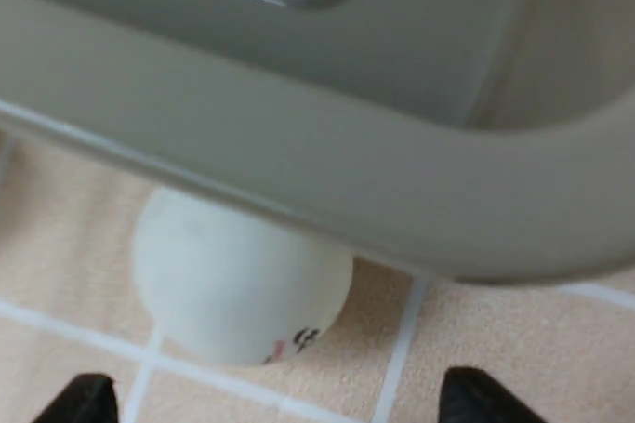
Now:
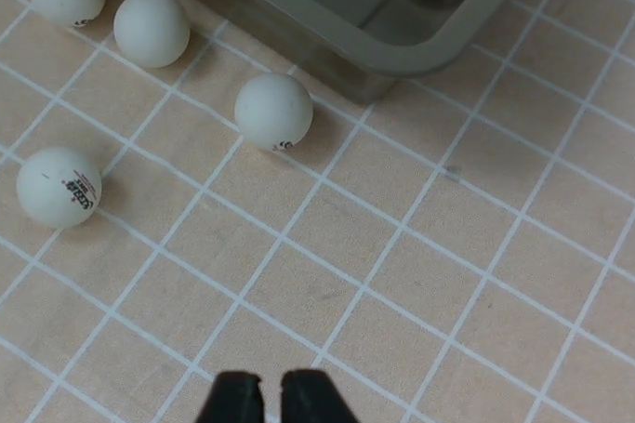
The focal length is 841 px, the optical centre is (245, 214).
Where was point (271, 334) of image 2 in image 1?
out of view
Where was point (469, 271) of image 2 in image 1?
out of view
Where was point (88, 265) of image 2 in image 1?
out of view
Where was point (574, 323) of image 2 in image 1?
out of view
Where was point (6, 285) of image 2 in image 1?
out of view
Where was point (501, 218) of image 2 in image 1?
out of view
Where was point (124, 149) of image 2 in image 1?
out of view
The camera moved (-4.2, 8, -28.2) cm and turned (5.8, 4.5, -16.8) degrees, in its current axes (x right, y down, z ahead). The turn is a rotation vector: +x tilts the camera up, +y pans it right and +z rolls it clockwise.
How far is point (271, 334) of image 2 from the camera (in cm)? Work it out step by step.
In image 1: out of view, so can't triangulate
Depth by eye ≈ 40.4 cm
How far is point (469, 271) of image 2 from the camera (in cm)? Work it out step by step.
In image 1: out of view, so can't triangulate
Depth by eye ≈ 42.0 cm
